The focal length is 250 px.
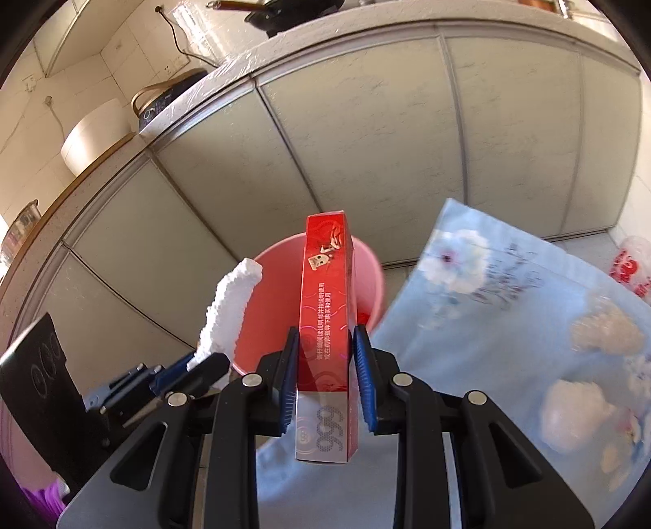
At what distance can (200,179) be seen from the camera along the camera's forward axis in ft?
2.007

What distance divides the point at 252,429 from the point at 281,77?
0.557 metres

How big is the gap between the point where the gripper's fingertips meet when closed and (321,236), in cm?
5.6

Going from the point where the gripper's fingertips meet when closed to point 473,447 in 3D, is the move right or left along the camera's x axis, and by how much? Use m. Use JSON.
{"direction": "right", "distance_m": 0.039}

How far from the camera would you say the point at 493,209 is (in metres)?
0.579

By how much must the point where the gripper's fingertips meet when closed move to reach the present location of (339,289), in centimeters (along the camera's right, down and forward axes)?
(0.6, -2.6, -0.6)

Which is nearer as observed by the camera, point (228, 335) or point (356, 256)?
point (228, 335)

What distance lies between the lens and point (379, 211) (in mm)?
651

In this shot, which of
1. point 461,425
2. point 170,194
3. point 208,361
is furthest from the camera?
point 170,194

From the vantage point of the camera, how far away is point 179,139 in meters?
0.510

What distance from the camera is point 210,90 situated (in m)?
0.404

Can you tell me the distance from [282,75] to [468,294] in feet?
1.665

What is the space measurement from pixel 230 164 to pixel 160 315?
0.433 meters

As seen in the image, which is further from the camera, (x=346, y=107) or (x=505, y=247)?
(x=346, y=107)

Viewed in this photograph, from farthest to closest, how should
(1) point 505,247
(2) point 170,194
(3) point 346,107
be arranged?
(2) point 170,194 > (3) point 346,107 > (1) point 505,247

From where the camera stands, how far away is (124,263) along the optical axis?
457mm

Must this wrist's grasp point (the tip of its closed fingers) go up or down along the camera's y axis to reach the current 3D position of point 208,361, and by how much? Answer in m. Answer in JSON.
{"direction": "down", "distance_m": 0.024}

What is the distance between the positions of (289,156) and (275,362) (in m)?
0.554

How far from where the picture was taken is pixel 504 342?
0.590 ft

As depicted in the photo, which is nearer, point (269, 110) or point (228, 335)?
point (228, 335)

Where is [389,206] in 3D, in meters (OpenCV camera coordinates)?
(0.165, -0.162, 0.635)

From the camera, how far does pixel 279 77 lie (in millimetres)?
398

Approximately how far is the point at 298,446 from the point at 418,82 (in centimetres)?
56.7

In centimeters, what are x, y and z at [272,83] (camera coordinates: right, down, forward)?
(-11.2, -38.4, 40.9)

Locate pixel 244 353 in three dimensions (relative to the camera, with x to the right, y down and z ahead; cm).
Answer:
(-11.0, 11.4, 31.1)

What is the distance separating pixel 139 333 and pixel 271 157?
538 mm

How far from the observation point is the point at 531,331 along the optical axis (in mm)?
171
